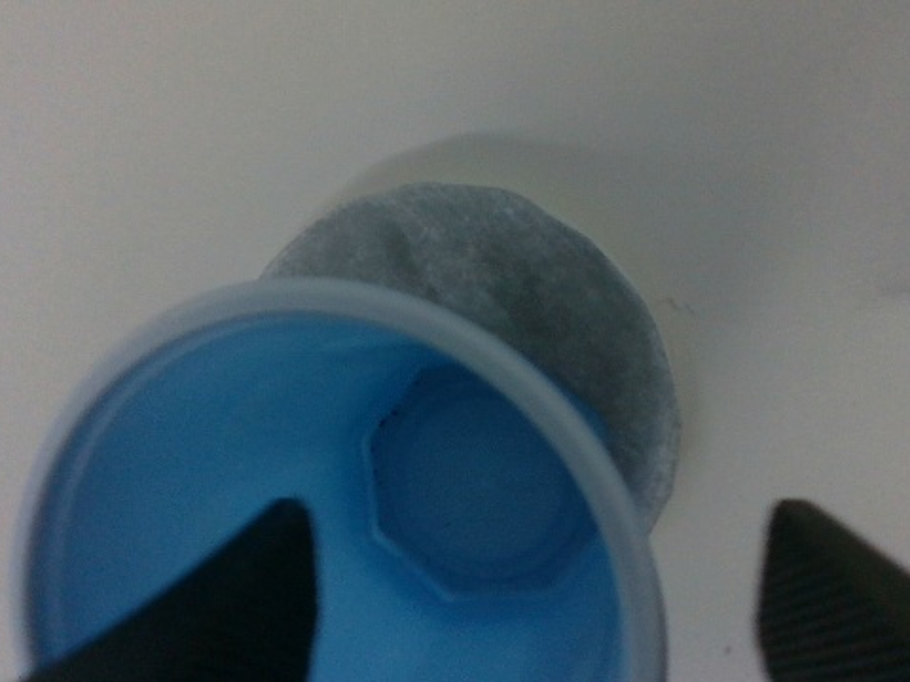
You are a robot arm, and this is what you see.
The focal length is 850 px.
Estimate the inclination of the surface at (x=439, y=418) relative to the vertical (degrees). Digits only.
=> 89
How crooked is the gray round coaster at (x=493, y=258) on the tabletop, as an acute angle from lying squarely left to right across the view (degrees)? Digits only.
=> 32
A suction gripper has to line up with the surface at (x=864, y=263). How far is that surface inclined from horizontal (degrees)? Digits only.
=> 0
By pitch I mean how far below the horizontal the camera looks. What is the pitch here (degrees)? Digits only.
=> 76
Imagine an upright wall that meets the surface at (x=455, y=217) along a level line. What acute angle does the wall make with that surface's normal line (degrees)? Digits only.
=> 26
